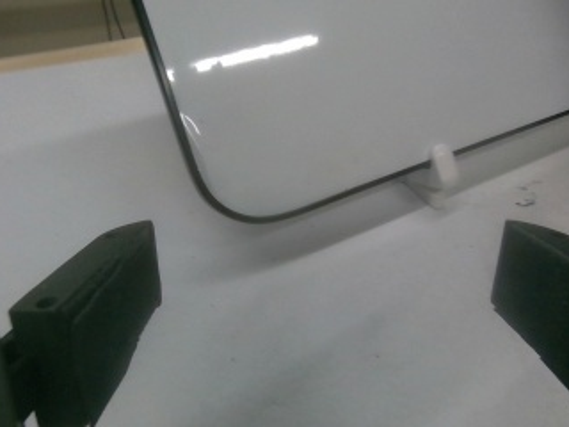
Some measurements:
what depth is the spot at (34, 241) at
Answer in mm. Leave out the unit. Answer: 196
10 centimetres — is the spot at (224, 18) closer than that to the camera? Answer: No.
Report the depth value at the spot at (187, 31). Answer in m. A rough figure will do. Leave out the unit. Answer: 0.16
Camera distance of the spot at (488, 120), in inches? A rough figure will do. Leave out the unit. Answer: 8
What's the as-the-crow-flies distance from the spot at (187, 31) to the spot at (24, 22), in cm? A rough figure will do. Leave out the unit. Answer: 125
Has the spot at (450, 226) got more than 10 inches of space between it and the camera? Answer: No.
